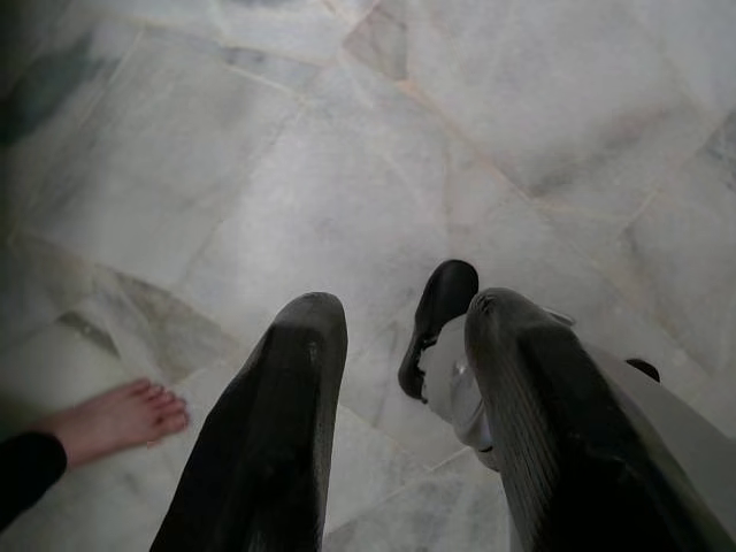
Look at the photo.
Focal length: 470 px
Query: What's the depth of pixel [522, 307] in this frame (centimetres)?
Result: Roughly 8.7 cm from the viewpoint.
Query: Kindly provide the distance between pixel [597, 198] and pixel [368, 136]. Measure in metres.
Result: Roughly 0.333 m.
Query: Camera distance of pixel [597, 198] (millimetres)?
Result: I'd say 652 mm.
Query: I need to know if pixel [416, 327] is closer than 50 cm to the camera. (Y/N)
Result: N
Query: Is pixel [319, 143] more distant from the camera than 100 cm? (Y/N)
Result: N
